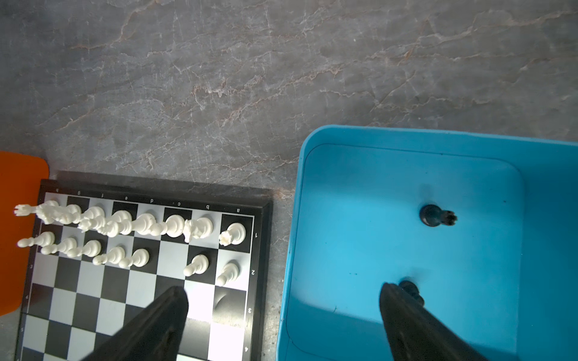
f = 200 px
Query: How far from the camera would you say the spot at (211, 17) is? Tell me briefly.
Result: The range from the camera to the spot at (211, 17) is 9.2 inches.
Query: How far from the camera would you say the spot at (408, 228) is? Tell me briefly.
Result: The range from the camera to the spot at (408, 228) is 7.0 inches.
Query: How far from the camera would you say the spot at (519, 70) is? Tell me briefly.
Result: The range from the camera to the spot at (519, 70) is 6.9 inches.
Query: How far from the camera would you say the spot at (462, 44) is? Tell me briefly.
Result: The range from the camera to the spot at (462, 44) is 7.3 inches.
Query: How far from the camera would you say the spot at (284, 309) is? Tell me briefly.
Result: The range from the camera to the spot at (284, 309) is 5.4 inches.
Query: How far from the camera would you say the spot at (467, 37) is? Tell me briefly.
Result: The range from the camera to the spot at (467, 37) is 7.3 inches.
